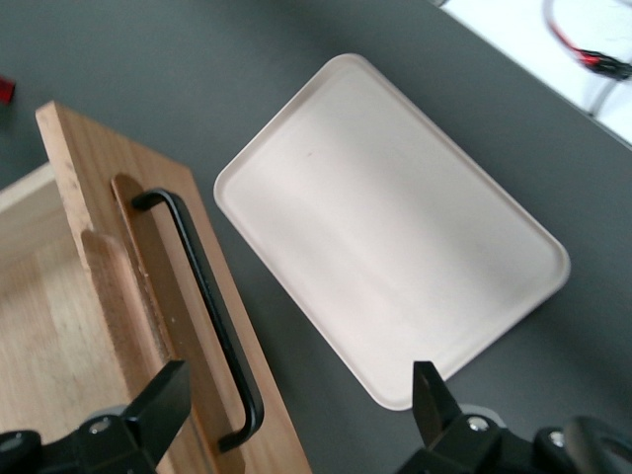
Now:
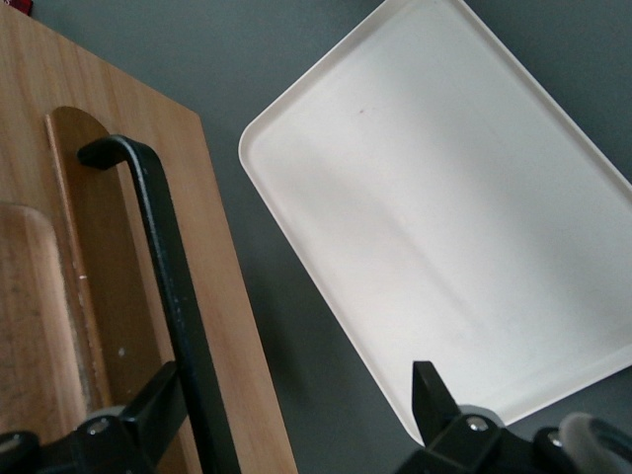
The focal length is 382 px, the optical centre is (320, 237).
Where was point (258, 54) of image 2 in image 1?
[223, 116]
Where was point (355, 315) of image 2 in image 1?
[323, 313]
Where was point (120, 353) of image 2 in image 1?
[172, 320]
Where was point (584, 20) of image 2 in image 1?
[458, 79]
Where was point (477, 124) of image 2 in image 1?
[396, 157]
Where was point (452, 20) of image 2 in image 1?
[369, 82]
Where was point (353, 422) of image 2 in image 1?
[331, 401]
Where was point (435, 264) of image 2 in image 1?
[379, 264]
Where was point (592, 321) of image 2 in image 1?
[494, 291]
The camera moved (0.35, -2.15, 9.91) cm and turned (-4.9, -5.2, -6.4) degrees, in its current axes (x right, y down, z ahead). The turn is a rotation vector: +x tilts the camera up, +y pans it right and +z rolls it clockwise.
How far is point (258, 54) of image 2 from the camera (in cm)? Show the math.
In image 1: (223, 116)
Lens distortion: small
With the camera's turn undone = (223, 116) rotated by (4.9, 5.2, 6.4) degrees = (273, 73)
Disparity in y = 73 - 54 = 19 px
Pixels from centre = 73 - 237 = -164 px
Depth = (focal length × move down - pixels from centre × move ahead) / disparity = (382 × (-2.15) - (-164) × 9.91) / 19 = (-821.3 - (-1625.24)) / 19 = 803.94 / 19 = 42.3 cm
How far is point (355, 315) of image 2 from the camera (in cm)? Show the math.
In image 1: (323, 313)
Lens distortion: small
With the camera's turn undone = (323, 313) rotated by (4.9, 5.2, 6.4) degrees = (351, 282)
Disparity in y = 282 - 315 = -33 px
Pixels from centre = 282 - 237 = 45 px
Depth = (focal length × move down - pixels from centre × move ahead) / disparity = (382 × (-2.15) - 45 × 9.91) / (-33) = (-821.3 - 445.95) / (-33) = -1267.25 / (-33) = 38.4 cm
